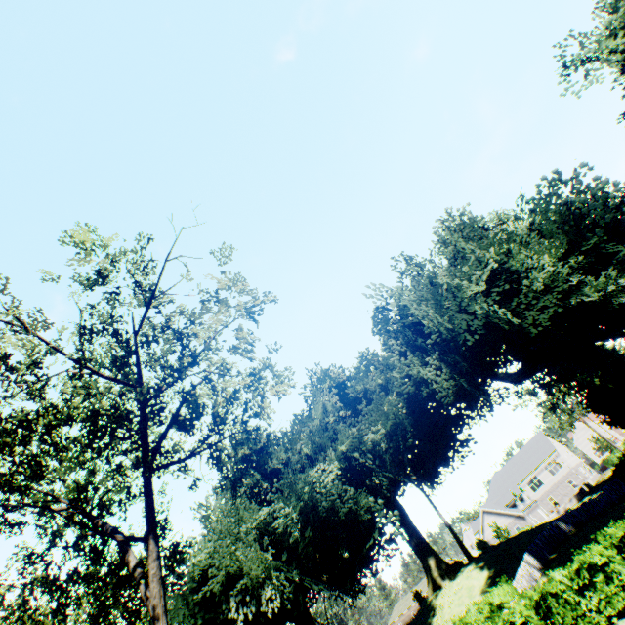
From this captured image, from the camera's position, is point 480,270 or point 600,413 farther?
point 600,413

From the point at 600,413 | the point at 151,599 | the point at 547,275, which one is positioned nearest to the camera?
the point at 151,599

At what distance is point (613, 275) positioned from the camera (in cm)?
1922

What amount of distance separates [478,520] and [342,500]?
4850 cm

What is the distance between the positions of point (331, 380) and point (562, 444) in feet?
192

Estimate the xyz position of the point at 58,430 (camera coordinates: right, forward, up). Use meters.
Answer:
(-11.33, 13.92, -5.24)

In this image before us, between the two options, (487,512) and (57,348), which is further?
(487,512)

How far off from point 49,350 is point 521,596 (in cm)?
2413

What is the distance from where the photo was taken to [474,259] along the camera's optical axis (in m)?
21.8

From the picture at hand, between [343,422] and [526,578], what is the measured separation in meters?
25.1

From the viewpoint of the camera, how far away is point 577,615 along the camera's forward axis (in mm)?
12617

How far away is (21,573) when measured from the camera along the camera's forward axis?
40.5ft

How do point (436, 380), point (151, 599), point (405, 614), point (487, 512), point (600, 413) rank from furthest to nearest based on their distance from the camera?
point (405, 614) > point (487, 512) > point (600, 413) > point (436, 380) > point (151, 599)

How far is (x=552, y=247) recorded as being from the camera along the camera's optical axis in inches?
803

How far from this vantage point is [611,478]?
1277 inches

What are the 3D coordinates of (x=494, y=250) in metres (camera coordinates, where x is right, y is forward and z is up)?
(11.83, 20.30, 4.03)

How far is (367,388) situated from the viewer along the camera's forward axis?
44562mm

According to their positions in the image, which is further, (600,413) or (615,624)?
(600,413)

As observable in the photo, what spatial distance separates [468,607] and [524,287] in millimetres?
21649

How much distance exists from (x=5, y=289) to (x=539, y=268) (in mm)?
28305

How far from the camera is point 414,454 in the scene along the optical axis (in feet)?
127

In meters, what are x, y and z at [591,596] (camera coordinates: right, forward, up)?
(11.06, 12.40, -11.26)

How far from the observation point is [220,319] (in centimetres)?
1546
